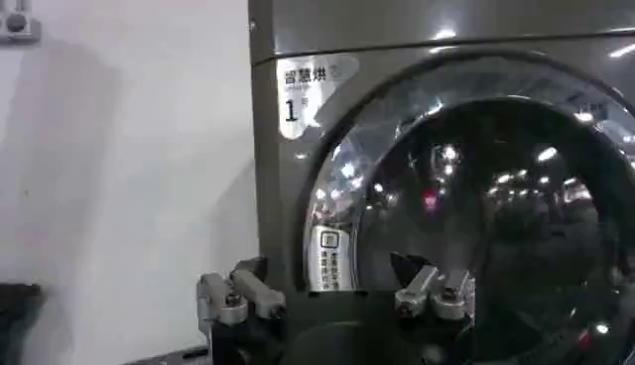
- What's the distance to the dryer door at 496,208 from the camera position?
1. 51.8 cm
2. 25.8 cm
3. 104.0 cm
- 1
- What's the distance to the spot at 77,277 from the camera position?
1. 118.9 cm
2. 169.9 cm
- 1
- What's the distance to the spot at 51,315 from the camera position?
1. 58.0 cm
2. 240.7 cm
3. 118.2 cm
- 3
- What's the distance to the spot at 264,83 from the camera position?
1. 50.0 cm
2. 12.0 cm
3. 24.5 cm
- 1
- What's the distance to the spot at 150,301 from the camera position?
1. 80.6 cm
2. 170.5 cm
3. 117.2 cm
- 3
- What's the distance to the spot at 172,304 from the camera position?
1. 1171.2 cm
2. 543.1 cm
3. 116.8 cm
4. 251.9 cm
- 3
